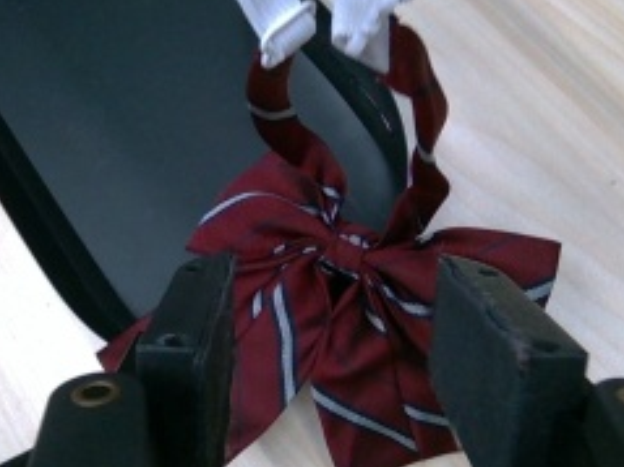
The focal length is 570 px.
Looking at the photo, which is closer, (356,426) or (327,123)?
(356,426)

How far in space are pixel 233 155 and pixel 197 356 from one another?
0.192 m

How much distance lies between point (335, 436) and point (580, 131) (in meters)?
0.160

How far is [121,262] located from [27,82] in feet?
0.354

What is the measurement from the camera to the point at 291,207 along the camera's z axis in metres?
0.211

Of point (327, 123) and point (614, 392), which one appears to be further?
point (327, 123)

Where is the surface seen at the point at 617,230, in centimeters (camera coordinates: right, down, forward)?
(12.1, -0.1, 23.3)

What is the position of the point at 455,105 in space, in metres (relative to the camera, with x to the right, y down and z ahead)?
(0.062, -0.055, 0.252)

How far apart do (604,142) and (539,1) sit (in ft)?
0.233

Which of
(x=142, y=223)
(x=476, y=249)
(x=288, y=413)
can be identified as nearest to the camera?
(x=476, y=249)

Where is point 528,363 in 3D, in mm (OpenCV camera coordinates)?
(27, 16, 71)

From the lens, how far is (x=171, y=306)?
8.1 cm

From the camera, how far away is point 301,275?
0.202 m

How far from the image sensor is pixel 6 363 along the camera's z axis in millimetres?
242

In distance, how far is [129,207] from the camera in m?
0.252

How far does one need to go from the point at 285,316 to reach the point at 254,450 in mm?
62

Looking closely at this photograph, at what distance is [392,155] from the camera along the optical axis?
24.6cm

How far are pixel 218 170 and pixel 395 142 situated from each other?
0.078 meters

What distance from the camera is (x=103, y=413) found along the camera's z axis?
0.207 ft

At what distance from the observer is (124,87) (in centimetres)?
26.8

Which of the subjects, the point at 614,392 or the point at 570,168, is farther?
the point at 570,168

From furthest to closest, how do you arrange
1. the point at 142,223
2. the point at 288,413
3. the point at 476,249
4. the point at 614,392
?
the point at 142,223 > the point at 288,413 > the point at 476,249 > the point at 614,392

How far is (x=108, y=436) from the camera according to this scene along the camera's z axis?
0.059 m
